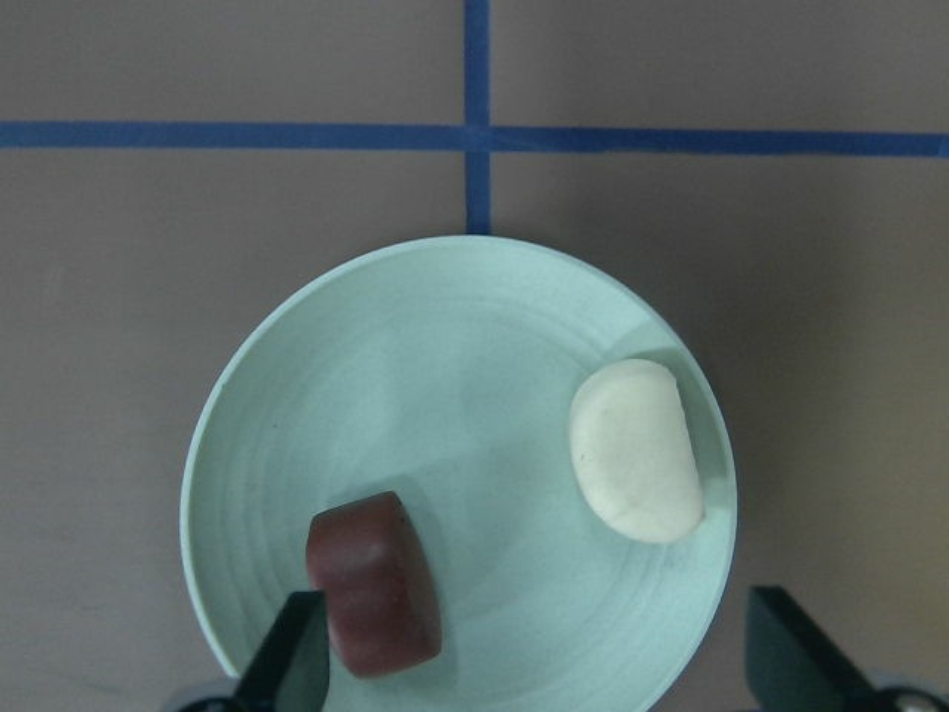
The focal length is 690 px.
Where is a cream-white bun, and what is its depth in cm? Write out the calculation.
Position in the image: (638, 450)
Edge pixels: (611, 364), (652, 542)
Span in the image = √((652 - 611)² + (542 - 364)²) = 183 px
True span ≈ 6.5 cm
Distance = focal length · true span / span in the image = 690 · 6.5 / 183 = 24.5 cm
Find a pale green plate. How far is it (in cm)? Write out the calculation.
Position in the image: (447, 402)
Edge pixels: (184, 473), (734, 473)
Span in the image = 734 - 184 = 550 px
True span ≈ 19.8 cm
Distance = focal length · true span / span in the image = 690 · 19.8 / 550 = 24.8 cm
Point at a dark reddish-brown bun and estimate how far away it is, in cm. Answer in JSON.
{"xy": [374, 583], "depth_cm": 23.0}
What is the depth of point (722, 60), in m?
0.27
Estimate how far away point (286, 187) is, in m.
0.26
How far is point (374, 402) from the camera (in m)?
0.26
